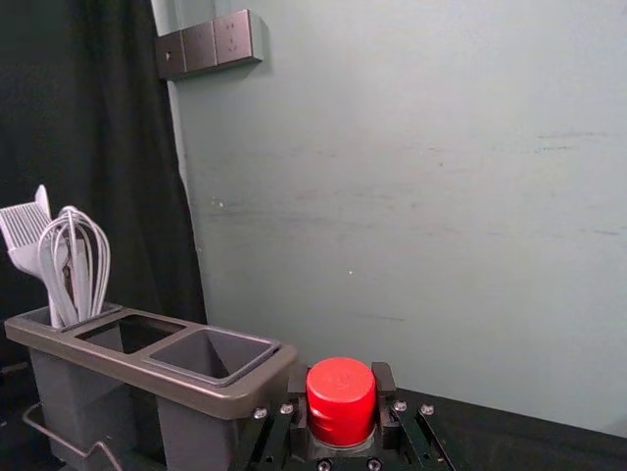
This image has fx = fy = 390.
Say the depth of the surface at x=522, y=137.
I'd estimate 60.1 cm.

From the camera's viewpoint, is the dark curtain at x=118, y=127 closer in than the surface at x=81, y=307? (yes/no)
no

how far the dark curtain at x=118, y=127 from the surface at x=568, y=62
Somewhere around 84.7 cm.

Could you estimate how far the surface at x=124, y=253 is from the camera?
Around 88.4 cm.

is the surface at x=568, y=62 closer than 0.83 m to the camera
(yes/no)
yes

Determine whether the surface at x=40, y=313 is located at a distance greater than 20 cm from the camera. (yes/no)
yes

